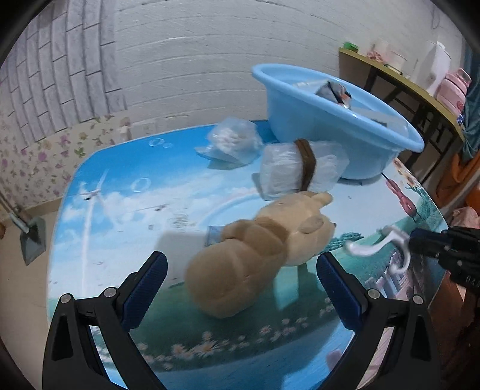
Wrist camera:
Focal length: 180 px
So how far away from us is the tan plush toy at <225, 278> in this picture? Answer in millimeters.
89 millimeters
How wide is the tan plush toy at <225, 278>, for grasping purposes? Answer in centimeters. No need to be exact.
4 centimeters
